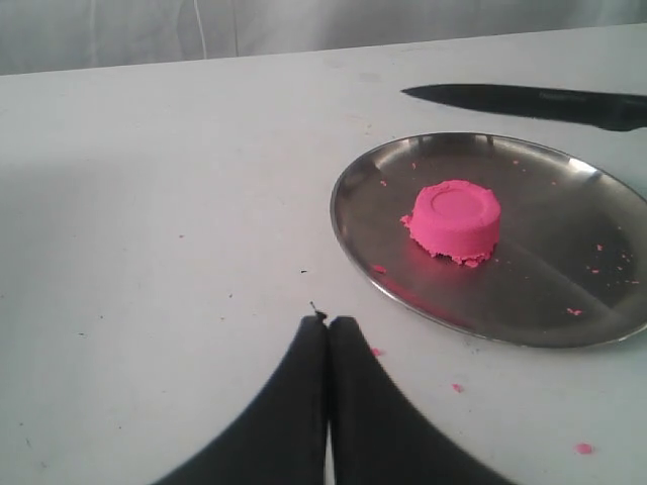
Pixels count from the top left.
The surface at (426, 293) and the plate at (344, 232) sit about 3 in from each other.
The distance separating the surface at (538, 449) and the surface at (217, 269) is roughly 9 in.
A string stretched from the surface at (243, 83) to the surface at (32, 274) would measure 15 in.
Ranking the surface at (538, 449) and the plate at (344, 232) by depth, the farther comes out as the plate at (344, 232).
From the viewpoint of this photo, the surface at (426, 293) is 13 in away.
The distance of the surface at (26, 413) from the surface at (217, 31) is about 24 in.
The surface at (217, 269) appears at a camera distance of 14 in.
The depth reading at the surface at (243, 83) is 25 in.
